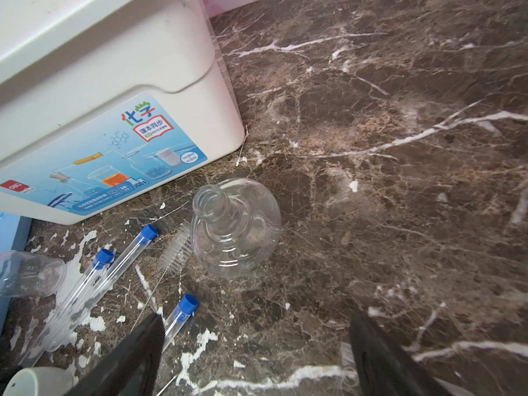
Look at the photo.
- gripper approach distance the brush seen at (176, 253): 13 centimeters.
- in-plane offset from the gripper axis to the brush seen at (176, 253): Left by 8 centimeters / down by 7 centimeters.
